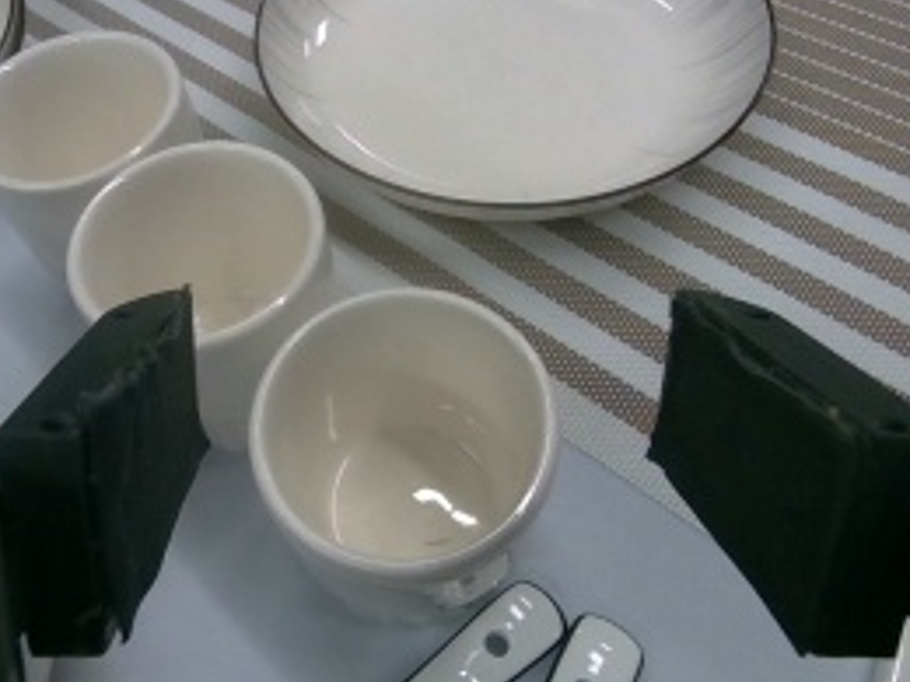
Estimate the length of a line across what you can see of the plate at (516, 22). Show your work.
Physical span ≈ 17.8 cm
Opposite edges: (257, 47), (771, 47)
Apparent span = 771 − 257 = 514 px
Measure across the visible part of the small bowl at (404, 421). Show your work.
Physical span ≈ 6.1 cm
Opposite edges: (288, 533), (538, 359)
Apparent span = √((538 − 288)² + (533 − 359)²) = 305 px
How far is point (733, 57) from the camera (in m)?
0.267
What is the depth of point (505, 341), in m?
0.162
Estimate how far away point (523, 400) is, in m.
0.165
